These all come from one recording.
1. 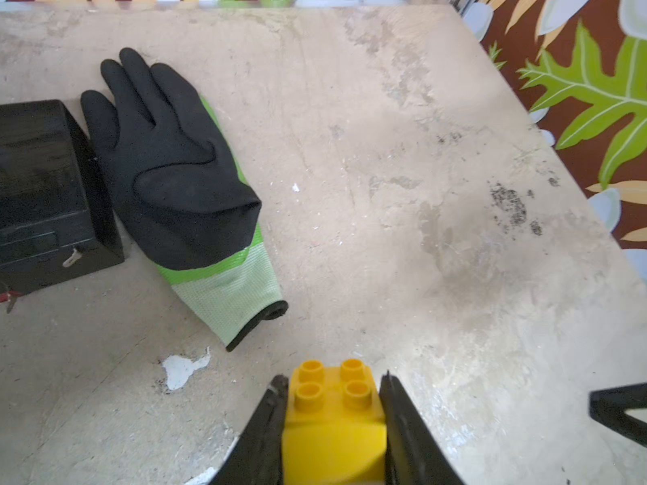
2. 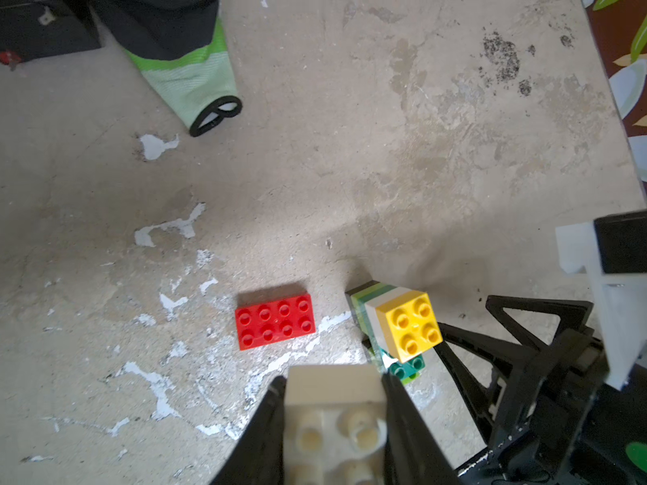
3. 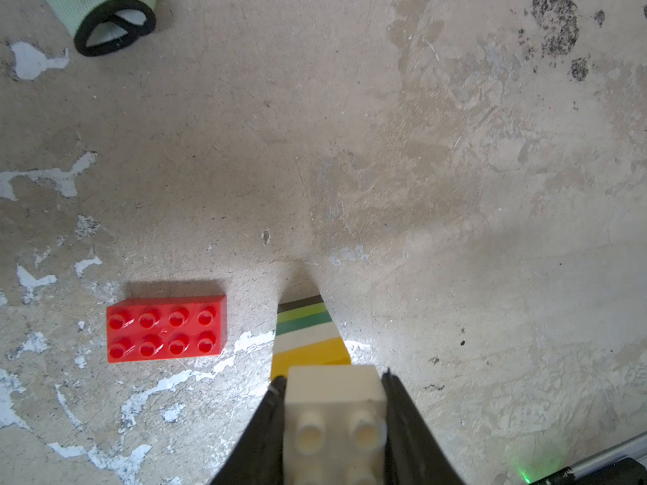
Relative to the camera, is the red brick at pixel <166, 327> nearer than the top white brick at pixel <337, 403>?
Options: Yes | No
No

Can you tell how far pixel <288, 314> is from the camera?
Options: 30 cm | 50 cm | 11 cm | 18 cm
18 cm

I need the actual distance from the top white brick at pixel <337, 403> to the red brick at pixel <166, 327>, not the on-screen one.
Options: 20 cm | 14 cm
14 cm

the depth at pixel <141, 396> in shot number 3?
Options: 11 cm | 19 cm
19 cm

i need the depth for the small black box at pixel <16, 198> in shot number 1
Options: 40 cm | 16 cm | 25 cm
16 cm

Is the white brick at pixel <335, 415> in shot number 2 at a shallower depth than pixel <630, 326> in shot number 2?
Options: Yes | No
Yes

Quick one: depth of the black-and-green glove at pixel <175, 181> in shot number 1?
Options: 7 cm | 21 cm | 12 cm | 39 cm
21 cm

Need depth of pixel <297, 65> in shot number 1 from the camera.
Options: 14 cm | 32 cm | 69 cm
32 cm

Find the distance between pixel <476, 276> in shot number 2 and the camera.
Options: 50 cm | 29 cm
29 cm

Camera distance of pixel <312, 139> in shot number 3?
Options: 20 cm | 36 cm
20 cm

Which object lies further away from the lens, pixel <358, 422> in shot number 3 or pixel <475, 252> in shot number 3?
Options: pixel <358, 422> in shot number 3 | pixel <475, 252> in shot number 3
pixel <475, 252> in shot number 3

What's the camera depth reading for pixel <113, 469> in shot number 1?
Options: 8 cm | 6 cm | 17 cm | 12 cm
17 cm

